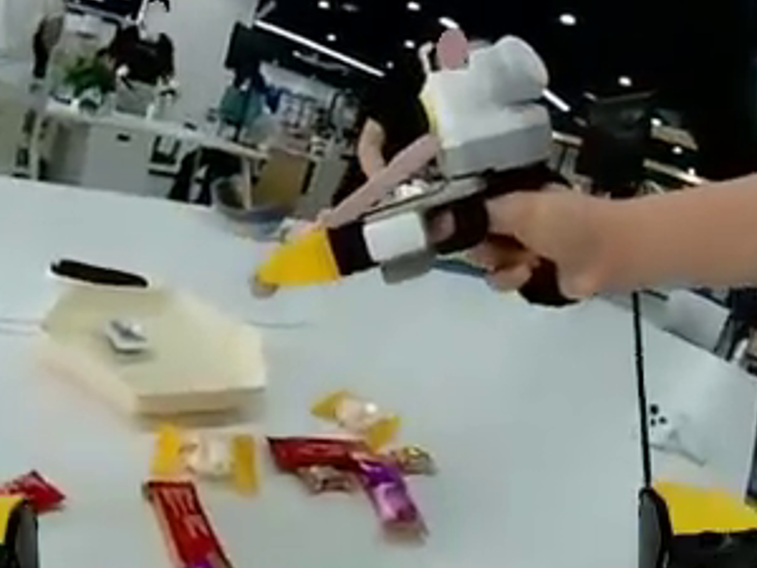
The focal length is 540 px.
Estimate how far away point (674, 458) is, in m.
0.566
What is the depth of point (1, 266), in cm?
53.6
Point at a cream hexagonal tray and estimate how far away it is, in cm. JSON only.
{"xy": [200, 367], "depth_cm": 47.8}
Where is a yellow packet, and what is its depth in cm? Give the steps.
Location: (341, 410)
Edges: (326, 398), (394, 438)
Size in the image = sqrt((394 - 326)^2 + (438 - 398)^2) = 79 px
Physical size ≈ 7.4 cm
Depth = focal length * physical size / size in the image = 540 * 7.4 / 79 = 50.6 cm
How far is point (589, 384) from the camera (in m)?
0.775
